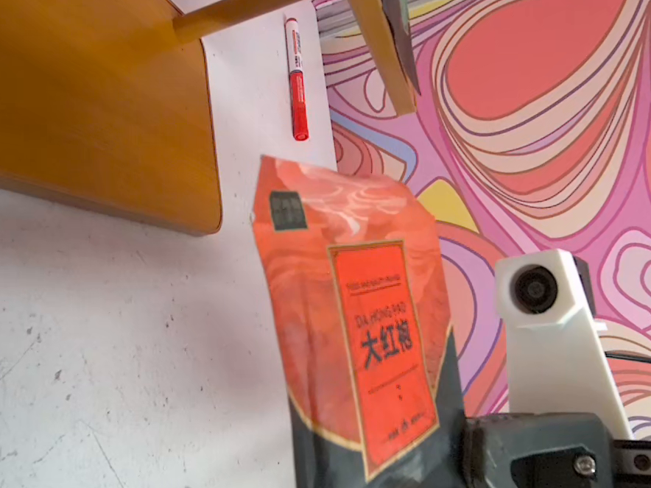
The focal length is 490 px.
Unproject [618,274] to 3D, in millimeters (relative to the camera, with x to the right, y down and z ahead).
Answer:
(376, 37, 650)

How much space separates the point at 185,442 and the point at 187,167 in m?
0.144

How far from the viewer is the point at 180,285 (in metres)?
0.277

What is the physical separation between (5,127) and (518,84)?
0.703 m

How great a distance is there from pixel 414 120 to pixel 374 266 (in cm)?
65.5

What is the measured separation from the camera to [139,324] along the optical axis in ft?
0.774

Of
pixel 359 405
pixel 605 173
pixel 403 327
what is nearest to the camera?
pixel 359 405

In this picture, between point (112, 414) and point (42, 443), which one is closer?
point (42, 443)

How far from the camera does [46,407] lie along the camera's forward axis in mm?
176

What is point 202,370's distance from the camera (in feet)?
0.927

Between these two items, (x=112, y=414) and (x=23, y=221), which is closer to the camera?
(x=23, y=221)

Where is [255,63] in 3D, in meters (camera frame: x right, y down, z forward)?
(-0.066, -0.157, 0.460)

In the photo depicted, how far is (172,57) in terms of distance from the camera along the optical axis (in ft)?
0.966

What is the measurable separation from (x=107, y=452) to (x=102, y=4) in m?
0.194

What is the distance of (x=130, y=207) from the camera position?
233mm

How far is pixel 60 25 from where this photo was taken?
0.681 feet

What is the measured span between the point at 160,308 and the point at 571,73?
67.6 cm

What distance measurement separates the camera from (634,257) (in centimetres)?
64.7

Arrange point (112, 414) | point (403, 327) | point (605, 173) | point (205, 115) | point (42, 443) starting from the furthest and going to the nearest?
point (605, 173)
point (205, 115)
point (112, 414)
point (42, 443)
point (403, 327)

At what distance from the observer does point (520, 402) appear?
0.250 meters

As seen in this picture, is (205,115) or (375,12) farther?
(205,115)

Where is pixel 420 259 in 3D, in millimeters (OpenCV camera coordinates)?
(31, 5, 166)

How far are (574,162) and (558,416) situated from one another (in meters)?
0.578
